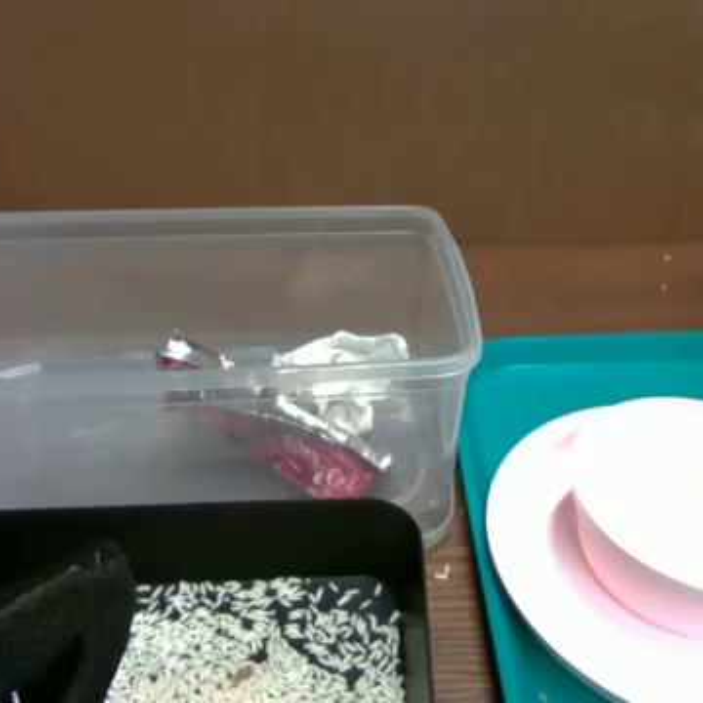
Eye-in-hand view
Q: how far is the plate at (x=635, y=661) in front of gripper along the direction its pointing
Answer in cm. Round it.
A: 10 cm along the approach axis.
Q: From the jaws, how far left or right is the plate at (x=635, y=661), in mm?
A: Close to 77 mm to the right.
